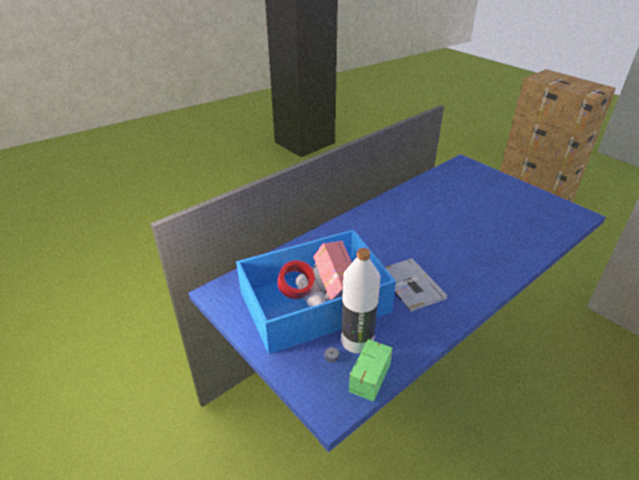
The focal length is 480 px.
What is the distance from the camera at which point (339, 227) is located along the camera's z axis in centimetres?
172.4

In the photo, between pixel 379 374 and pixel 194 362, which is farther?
pixel 194 362

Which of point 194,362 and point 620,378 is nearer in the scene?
point 194,362

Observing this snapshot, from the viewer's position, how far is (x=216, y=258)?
1656 mm

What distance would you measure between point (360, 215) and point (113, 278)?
155.8cm

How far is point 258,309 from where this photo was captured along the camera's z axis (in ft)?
4.090

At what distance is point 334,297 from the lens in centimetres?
131.8

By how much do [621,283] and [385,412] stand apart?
1272mm

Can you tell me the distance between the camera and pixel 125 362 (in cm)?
218.1

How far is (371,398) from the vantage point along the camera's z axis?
115.9 cm

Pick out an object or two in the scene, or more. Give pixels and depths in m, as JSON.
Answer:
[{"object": "box", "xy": [370, 370], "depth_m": 1.154}, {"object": "bottle", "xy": [360, 302], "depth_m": 1.164}]

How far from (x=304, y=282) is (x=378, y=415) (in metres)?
0.857

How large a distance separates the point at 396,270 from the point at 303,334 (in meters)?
0.403

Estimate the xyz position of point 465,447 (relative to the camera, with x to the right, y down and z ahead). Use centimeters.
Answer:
(56.3, 79.8, 185.7)

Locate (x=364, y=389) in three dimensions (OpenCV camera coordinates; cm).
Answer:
(10.8, 35.6, 115.1)

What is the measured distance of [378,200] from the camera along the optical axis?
1862mm

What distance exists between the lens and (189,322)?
1.715 meters
